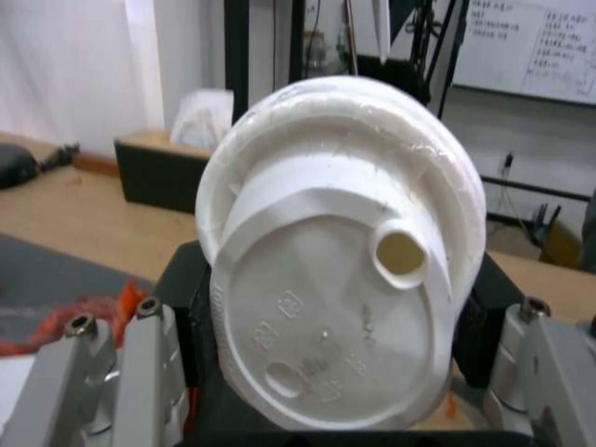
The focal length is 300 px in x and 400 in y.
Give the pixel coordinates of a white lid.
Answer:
(341, 262)

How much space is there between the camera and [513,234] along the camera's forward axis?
2.384 m

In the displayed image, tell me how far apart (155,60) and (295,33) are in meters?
0.632

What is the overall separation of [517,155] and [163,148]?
2708 mm

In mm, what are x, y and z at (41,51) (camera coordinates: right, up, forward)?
(-505, 254, 590)

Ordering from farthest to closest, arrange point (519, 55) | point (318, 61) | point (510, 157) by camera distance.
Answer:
point (510, 157), point (519, 55), point (318, 61)

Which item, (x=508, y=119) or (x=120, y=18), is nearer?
(x=120, y=18)

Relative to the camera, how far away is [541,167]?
2.333m

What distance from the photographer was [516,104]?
221.3 centimetres

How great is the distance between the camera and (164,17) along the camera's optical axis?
0.537m

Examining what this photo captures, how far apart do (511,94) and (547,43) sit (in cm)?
27.0

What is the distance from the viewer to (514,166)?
2372 mm

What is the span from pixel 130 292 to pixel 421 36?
1.672 m

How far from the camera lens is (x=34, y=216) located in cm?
44.8

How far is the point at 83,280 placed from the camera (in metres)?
0.354

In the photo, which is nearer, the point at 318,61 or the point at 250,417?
the point at 250,417

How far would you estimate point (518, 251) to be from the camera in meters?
2.193

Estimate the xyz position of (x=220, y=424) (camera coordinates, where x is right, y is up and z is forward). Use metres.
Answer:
(-0.063, -0.121, 0.241)
